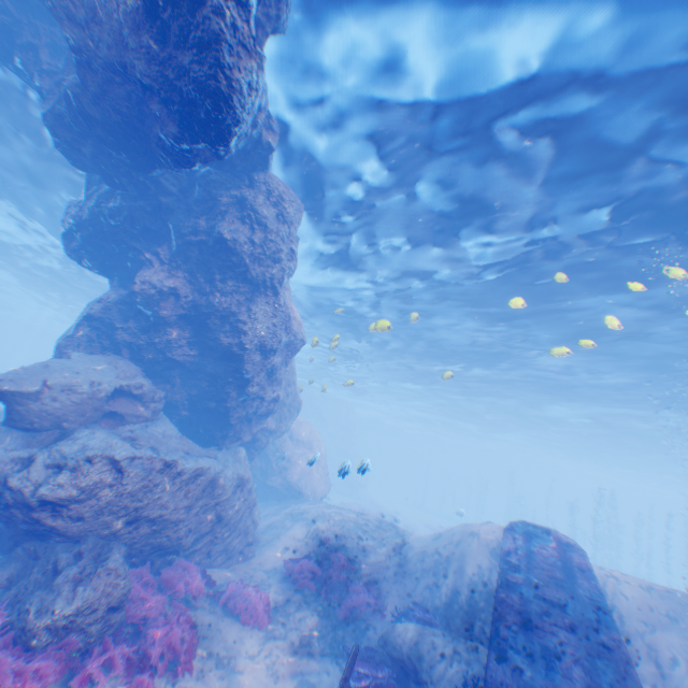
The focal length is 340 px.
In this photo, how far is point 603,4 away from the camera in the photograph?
238 inches

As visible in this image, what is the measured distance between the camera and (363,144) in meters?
9.87

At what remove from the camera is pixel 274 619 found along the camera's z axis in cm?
955

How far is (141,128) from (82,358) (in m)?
6.41

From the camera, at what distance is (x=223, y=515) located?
10406mm

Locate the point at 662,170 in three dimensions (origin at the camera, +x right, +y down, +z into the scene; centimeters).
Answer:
(784, -427, 846)

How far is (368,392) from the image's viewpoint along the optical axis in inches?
1714

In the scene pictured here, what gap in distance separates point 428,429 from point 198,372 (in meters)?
54.9

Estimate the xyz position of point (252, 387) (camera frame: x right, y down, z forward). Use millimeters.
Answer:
(-3169, 1501, 11859)

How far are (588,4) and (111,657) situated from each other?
14.6 metres

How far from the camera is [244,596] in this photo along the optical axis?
9539mm

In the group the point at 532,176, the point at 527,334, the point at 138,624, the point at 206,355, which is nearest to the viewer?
the point at 138,624

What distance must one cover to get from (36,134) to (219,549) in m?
16.5

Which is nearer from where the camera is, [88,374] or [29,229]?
[88,374]

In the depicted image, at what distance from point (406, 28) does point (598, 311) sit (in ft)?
43.4

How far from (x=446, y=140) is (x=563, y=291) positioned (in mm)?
8572

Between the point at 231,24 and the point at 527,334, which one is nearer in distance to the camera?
the point at 231,24

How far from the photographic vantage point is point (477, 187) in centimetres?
1028

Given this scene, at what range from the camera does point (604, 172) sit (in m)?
8.88

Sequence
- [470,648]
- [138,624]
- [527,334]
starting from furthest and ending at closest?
[527,334] > [470,648] > [138,624]

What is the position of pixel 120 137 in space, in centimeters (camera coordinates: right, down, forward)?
(-522, -484, 805)

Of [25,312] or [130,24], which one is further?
[25,312]

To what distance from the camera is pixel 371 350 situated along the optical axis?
27.4 meters
